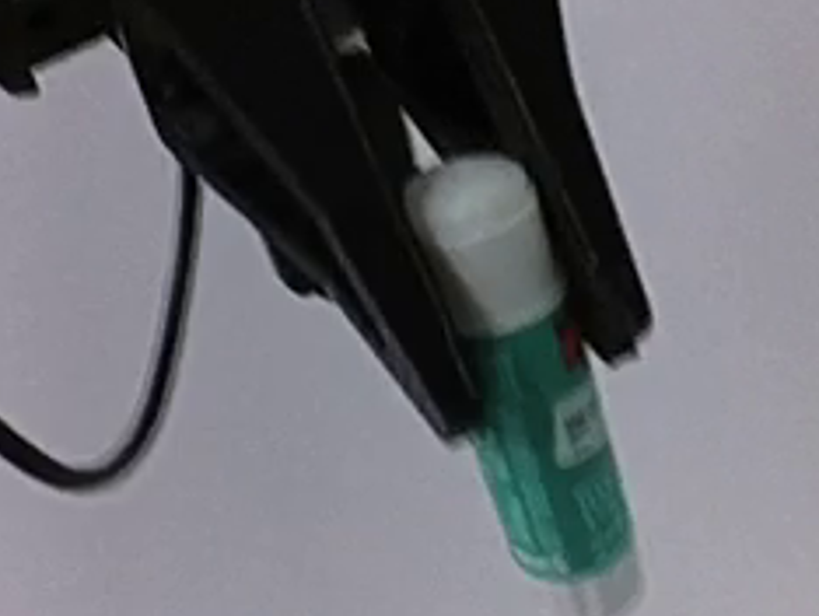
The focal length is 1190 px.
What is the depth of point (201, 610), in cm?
57.5
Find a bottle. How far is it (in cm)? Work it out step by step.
Pixel: (544, 435)
Edges: (485, 403), (589, 374)
Span in pixels = √((589 − 485)² + (403 − 374)²) = 108 px
Physical span ≈ 1.4 cm
Depth = focal length × physical span ÷ span in pixels = 1190 × 1.4 ÷ 108 = 15.4 cm
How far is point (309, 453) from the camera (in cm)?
60.7
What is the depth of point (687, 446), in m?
0.59
